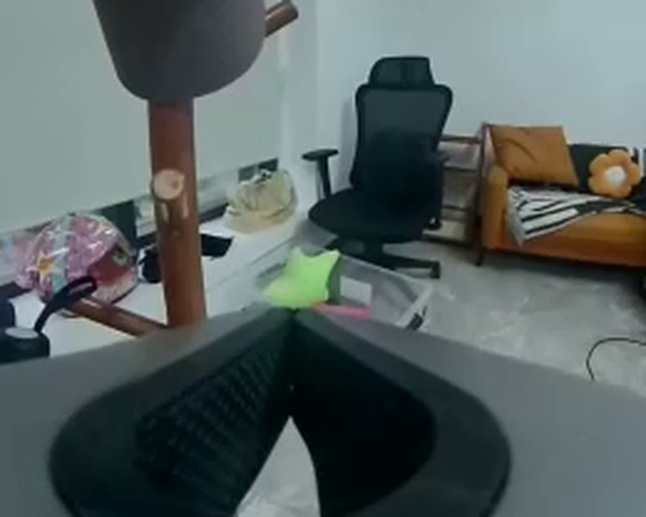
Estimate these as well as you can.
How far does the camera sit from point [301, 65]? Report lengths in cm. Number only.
167.1
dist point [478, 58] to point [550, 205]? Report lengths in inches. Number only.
40.5
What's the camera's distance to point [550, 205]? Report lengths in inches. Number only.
74.0
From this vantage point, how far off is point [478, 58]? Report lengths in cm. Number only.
207.1
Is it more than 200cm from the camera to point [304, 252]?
no
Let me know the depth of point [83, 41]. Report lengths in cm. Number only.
84.7
